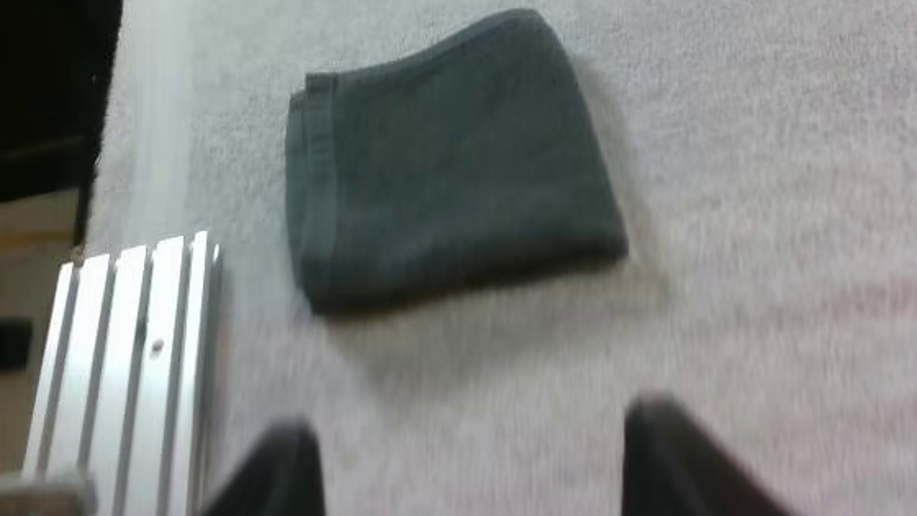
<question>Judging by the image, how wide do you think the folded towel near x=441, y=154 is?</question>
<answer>About 5.8 inches.</answer>
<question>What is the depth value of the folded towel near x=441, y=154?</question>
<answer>18.1 inches from the camera.</answer>
